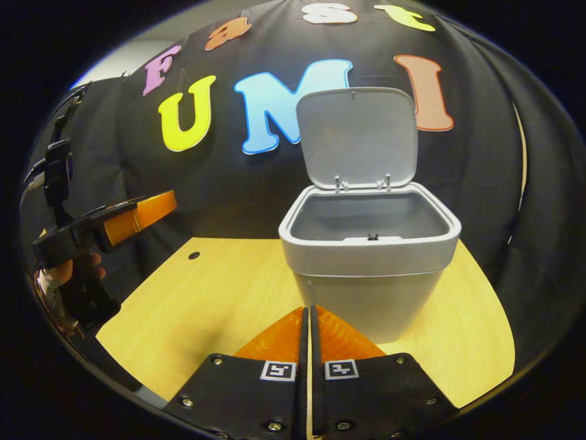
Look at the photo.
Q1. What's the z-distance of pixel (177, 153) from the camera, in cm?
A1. 61.4 centimeters

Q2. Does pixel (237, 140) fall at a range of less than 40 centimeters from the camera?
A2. no

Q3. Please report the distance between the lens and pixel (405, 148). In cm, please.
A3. 25.7 centimeters

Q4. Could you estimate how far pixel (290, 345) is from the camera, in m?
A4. 0.083 meters

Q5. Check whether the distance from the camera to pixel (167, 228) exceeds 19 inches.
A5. yes

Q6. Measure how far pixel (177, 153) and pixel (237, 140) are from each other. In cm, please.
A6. 28.2 centimeters

